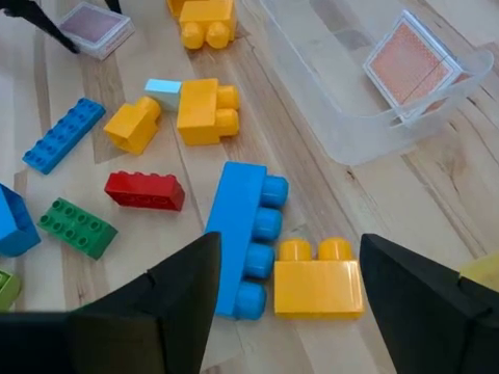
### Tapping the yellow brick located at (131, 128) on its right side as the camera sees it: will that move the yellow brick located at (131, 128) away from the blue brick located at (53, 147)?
no

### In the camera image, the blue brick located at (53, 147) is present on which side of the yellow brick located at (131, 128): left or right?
left

